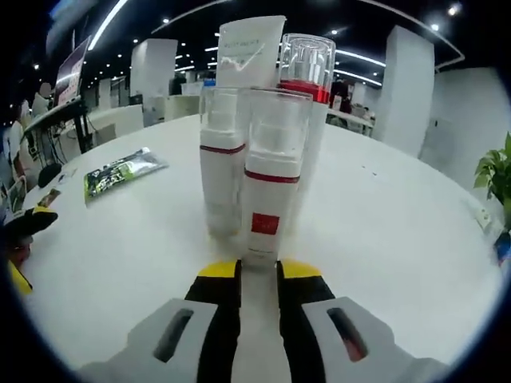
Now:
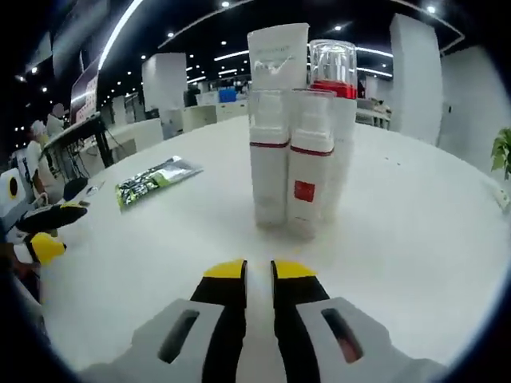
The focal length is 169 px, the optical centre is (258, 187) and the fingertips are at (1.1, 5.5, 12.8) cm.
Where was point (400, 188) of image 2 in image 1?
[373, 200]
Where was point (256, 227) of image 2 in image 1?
[209, 235]
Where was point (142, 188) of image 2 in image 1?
[108, 180]
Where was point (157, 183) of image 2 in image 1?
[122, 176]
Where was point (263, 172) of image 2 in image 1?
[213, 178]
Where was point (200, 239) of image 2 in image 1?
[156, 242]
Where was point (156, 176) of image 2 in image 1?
[123, 168]
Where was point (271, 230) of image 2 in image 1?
[225, 239]
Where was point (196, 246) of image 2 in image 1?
[151, 249]
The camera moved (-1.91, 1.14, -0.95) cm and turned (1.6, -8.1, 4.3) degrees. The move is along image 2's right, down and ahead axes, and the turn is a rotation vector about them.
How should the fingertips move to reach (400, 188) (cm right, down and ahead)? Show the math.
In image 1: (373, 200)
Lens distortion: too large to triangulate
Depth by eye: about 21.8 cm
Right of the camera: about 24.8 cm
Down from the camera: about 0.1 cm
From the fingertips = (right, down, depth) - fingertips = (24.8, 0.1, 21.8) - (1.1, 5.5, 12.8) = (23.7, -5.4, 9.0) cm
Between the fingers? no
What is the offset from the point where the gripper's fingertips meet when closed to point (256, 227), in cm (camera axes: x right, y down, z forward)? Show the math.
In image 1: (209, 235)
Lens distortion: too large to triangulate
Depth by eye: about 17.3 cm
Right of the camera = (x - centre x) * depth / focal length = (256 - 258) * 17.3 / 169 = -0.2 cm
Down from the camera = (y - centre y) * depth / focal length = (227 - 187) * 17.3 / 169 = 4.1 cm
From the fingertips = (right, down, depth) - fingertips = (-0.2, 4.1, 17.3) - (1.1, 5.5, 12.8) = (-1.3, -1.4, 4.5) cm
Between the fingers? no
